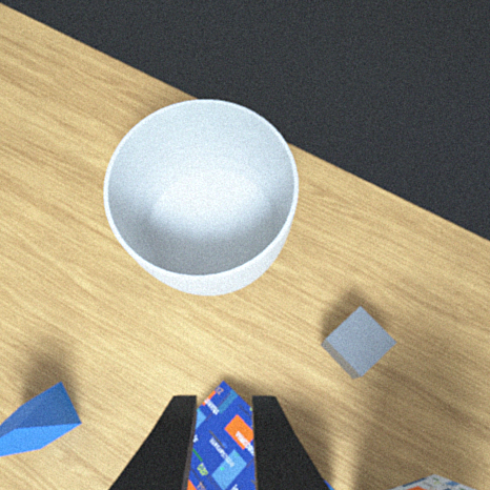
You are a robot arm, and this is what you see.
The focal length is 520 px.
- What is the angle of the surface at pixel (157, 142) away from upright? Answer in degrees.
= 3
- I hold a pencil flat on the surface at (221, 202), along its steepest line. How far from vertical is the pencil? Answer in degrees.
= 90
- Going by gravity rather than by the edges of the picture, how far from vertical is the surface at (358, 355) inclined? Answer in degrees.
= 90
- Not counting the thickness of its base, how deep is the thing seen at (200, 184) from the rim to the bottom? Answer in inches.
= 4.9
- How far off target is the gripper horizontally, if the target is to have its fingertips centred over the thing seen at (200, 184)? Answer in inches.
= 8.0
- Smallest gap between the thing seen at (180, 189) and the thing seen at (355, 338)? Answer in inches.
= 3.6
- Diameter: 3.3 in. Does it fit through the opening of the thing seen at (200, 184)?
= Yes.
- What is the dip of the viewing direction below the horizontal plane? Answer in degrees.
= 72
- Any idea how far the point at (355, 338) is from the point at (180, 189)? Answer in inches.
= 10.4
